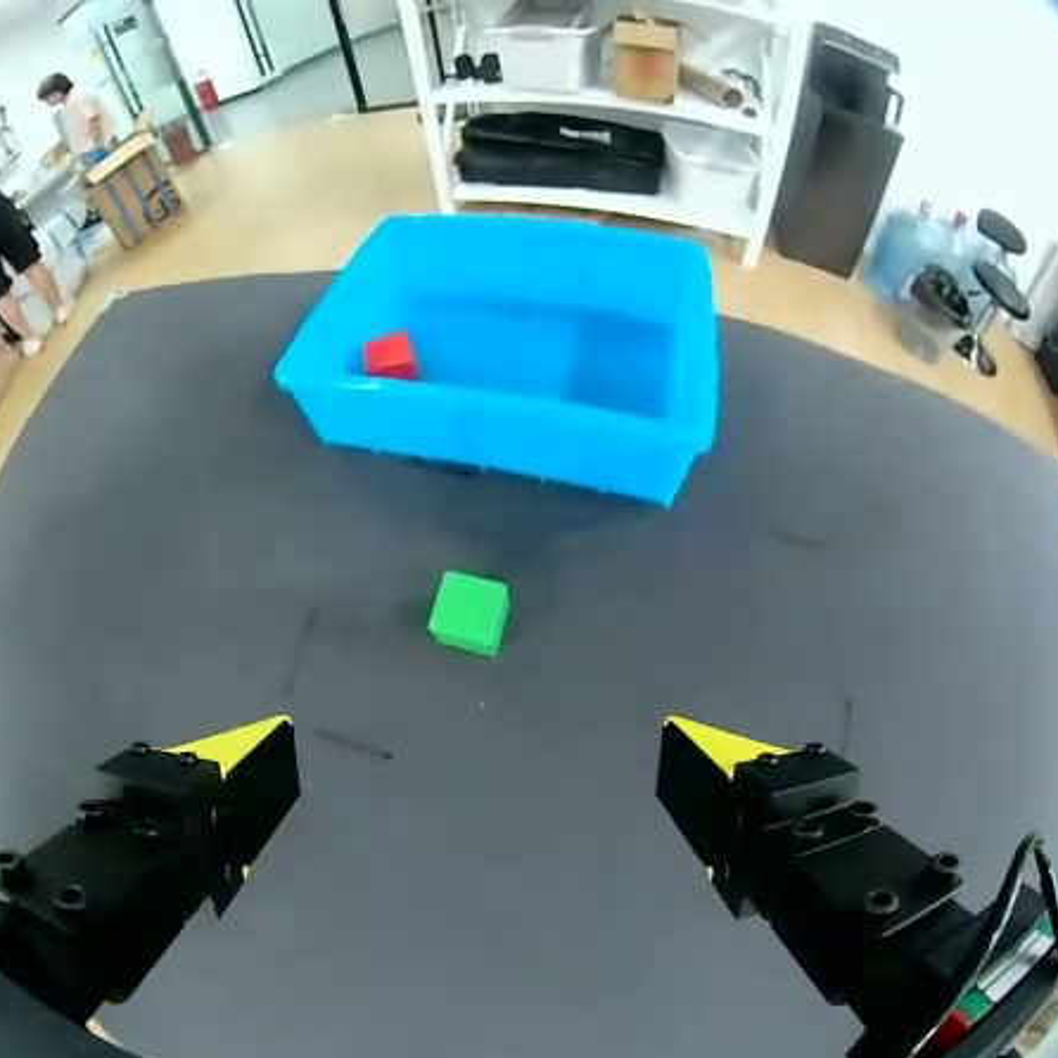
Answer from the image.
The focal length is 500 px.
<question>What's the green cube at [470, 606]'s width?</question>
<answer>33 mm</answer>
<question>From where this photo was taken, how far away is the green cube at [470, 606]?
a) 418 mm
b) 229 mm
c) 126 mm</question>
<answer>b) 229 mm</answer>
